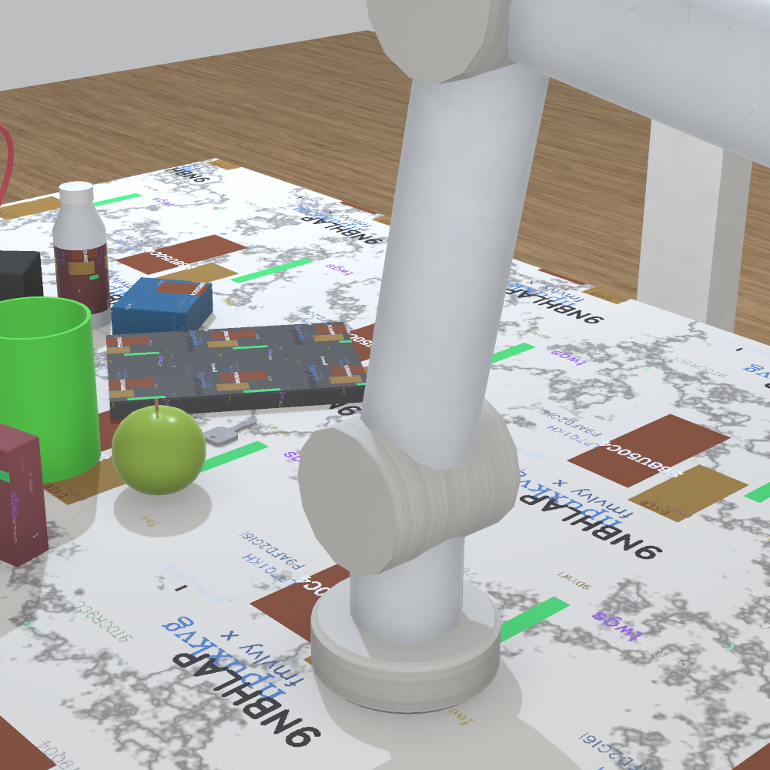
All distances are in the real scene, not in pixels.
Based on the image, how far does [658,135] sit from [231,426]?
1.962m

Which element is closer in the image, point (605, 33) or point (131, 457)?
point (605, 33)

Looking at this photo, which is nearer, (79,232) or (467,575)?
(467,575)

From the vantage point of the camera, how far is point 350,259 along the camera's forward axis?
5.266ft

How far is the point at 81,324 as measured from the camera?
1.120m

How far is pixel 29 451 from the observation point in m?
1.011

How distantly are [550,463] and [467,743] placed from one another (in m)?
0.358

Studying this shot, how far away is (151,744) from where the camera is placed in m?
0.856

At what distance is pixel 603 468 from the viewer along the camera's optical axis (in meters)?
1.172

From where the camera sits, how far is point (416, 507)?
32.71 inches

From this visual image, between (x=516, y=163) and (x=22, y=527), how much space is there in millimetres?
455

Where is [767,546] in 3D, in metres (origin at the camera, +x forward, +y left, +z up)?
(1.066, -0.264, -0.112)

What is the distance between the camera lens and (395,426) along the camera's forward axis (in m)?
0.828

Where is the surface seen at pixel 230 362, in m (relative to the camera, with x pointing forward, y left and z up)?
(1.314, 0.132, 0.019)

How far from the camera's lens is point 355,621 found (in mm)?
904

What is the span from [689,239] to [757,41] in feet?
8.124

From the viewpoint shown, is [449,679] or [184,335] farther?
[184,335]
